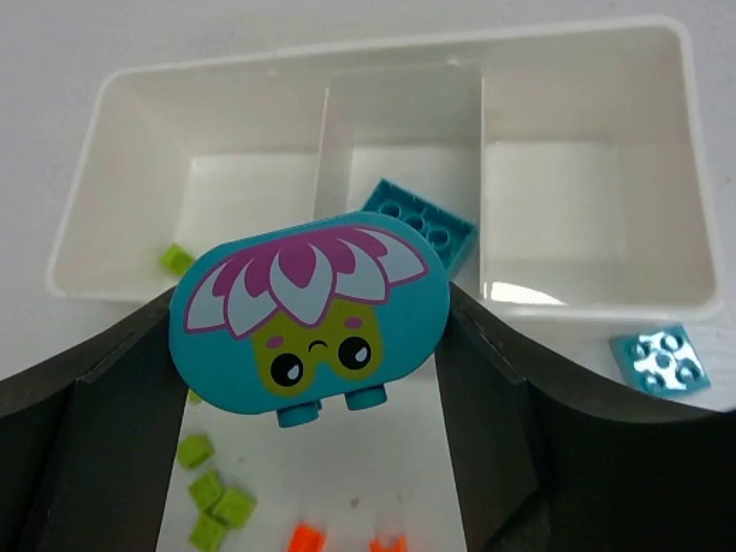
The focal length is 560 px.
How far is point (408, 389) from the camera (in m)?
0.313
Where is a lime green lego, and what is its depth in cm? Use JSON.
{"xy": [235, 508], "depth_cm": 30.6}
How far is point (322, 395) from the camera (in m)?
0.115
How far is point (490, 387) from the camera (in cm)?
9.2
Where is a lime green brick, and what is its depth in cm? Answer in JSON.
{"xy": [207, 537], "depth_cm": 30.3}
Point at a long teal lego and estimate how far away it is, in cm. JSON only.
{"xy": [305, 314], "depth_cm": 11.6}
